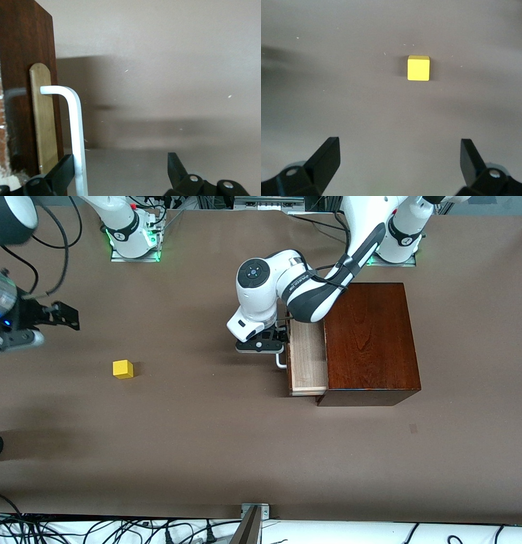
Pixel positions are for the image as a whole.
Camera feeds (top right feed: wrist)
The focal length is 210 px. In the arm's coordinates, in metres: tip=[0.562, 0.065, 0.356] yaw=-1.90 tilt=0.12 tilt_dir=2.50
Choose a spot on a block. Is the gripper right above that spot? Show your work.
Block: pixel (419, 68)
Spot straight below the gripper: (414, 64)
Gap right in the image: about 0.010 m
Gap up in the image: about -0.010 m
Image right, in the arm's axes = (cos(yaw), sin(yaw)) = (cos(-1.90), sin(-1.90)) = (-0.323, -0.946)
Image up, in the arm's axes = (-sin(yaw), cos(yaw)) = (0.946, -0.323)
Move = gap right * image right + gap up * image up = 0.010 * (-0.323, -0.946) + (-0.010) * (0.946, -0.323) = (-0.013, -0.006) m
Goal = tip + move = (0.562, 0.065) + (-0.013, -0.006) = (0.549, 0.059) m
Length of the move = sqrt((-0.013)^2 + (-0.006)^2) = 0.014 m
Lined up (within 0.02 m)? 0.014 < 0.02, so yes
